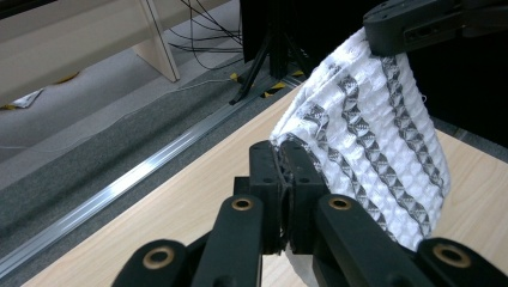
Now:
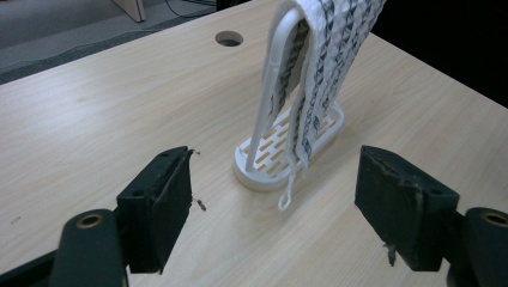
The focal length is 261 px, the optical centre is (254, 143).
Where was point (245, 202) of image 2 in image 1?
out of view
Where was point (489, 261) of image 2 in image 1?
on the gripper
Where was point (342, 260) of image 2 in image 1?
out of view
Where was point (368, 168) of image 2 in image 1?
on the gripper
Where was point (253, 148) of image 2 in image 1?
out of view
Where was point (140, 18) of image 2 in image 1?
[175, 77]
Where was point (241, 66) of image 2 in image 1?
hidden
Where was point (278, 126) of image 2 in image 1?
hidden
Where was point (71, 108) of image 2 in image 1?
hidden
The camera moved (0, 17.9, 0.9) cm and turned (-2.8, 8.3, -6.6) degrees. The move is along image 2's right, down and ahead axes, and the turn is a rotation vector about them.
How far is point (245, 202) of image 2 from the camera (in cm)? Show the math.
Match in image 1: out of view, so can't triangulate
Estimated depth ≈ 27.8 cm
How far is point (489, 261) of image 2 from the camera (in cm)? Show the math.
Match in image 1: it moves with the camera, so can't triangulate
Estimated depth ≈ 5.0 cm
